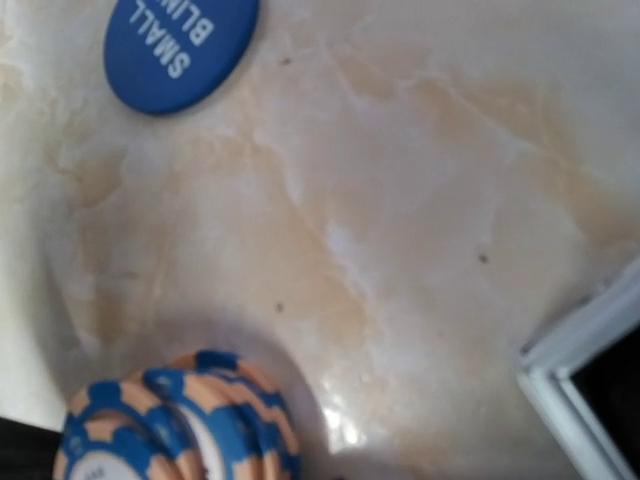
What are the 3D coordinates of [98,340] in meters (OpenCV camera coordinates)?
(-0.057, 0.026, 0.127)

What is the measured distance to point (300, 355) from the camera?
0.337 feet

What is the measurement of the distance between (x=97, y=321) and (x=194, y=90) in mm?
64

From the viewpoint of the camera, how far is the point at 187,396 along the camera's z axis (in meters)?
0.09

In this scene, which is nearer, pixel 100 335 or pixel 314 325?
pixel 314 325

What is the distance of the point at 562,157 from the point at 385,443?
0.06m

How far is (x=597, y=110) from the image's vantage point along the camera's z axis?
0.08 metres

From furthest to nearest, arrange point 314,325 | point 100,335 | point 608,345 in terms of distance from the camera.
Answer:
point 100,335 → point 314,325 → point 608,345

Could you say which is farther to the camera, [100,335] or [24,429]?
[100,335]

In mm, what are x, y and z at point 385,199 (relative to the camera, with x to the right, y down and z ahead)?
(14, -8, 98)

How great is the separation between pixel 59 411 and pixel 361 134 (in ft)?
0.37

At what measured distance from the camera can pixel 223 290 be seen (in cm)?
11.2

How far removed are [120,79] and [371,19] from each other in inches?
2.68

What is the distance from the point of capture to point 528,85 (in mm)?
88

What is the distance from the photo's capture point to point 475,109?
0.303ft

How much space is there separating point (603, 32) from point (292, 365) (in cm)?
8.9

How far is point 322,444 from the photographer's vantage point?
9.9 cm

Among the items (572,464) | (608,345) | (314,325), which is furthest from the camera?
(314,325)

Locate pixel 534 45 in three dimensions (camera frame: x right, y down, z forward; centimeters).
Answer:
(4.1, -3.7, 8.8)

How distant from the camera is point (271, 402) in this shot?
0.10 m

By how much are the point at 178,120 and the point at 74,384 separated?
7.7cm

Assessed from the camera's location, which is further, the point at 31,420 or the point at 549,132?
the point at 31,420

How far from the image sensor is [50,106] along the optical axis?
14.3 centimetres
